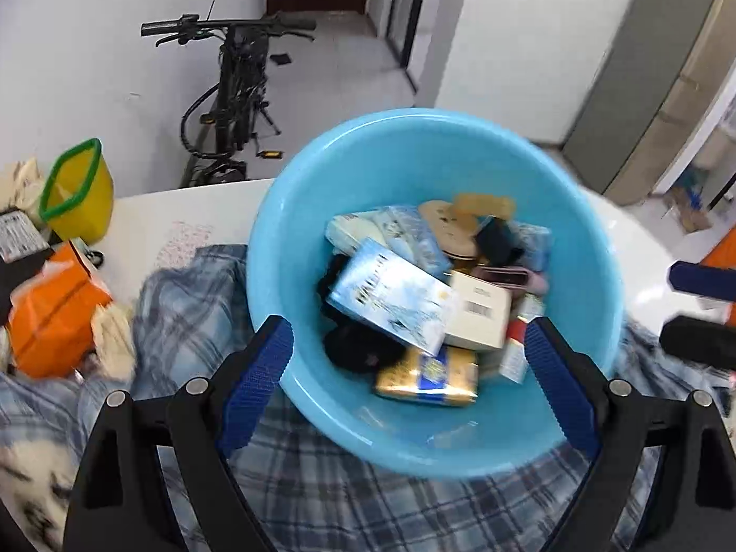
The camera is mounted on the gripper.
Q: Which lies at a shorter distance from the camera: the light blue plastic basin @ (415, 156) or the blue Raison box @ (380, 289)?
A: blue Raison box
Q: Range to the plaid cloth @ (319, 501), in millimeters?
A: 191
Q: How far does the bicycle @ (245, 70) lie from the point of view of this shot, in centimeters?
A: 107.9
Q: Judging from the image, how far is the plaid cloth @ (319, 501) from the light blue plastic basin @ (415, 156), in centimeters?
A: 33.1
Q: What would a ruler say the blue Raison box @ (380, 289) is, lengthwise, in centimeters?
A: 8.9
